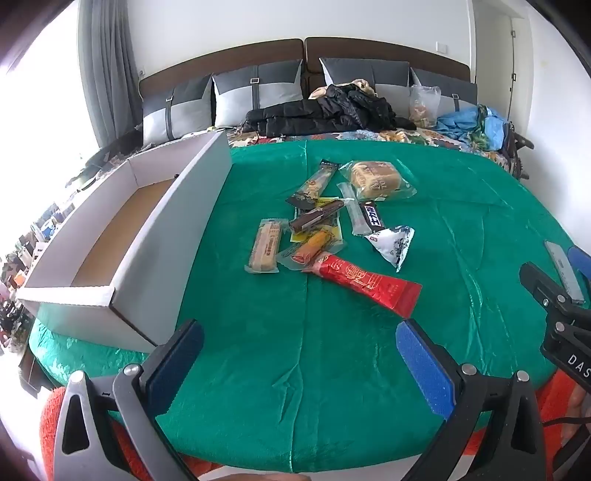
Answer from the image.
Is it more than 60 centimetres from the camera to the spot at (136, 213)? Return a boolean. False
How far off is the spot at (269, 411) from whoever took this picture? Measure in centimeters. The range from the camera to the spot at (269, 411) is 16.5 centimetres.
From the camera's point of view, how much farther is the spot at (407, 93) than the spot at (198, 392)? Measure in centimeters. From the camera, the spot at (407, 93) is more distant than the spot at (198, 392) by 86.6 centimetres.
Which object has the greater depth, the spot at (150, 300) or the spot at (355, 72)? Seen from the camera, of the spot at (150, 300) and the spot at (355, 72) the further one is the spot at (355, 72).
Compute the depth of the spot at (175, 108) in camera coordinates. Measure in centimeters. Seen from the camera, the spot at (175, 108) lies at a depth of 110.3 centimetres.
